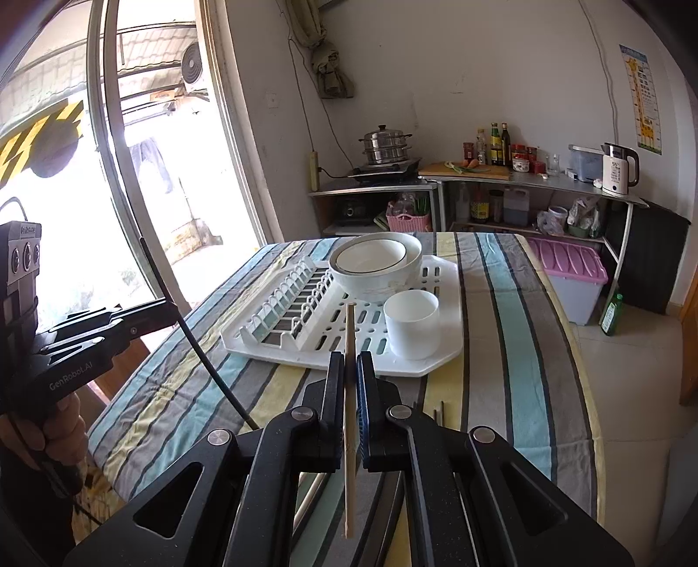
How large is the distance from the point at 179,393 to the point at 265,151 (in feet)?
3.959

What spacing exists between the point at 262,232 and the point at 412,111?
1164 millimetres

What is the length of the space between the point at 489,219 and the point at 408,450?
5.340 feet

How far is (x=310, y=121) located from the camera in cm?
135.4

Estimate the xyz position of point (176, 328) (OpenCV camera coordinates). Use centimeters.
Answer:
(-38.5, 8.0, 51.6)

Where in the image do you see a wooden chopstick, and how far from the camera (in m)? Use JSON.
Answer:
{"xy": [349, 340], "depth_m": 0.135}

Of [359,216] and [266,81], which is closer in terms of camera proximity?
[266,81]

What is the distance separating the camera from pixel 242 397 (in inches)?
12.93

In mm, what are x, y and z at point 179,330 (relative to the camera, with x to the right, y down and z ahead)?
(-372, 84, 507)

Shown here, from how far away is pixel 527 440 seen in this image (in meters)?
0.199

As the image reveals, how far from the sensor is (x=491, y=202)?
133.0 cm

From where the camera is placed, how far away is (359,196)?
152.1cm

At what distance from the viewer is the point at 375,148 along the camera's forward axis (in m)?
1.299

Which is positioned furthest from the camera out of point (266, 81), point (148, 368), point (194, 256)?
point (194, 256)

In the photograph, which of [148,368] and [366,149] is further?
[366,149]

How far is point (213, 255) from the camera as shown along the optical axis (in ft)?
10.075

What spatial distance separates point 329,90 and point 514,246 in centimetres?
156.2

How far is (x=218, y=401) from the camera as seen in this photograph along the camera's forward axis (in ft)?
1.072
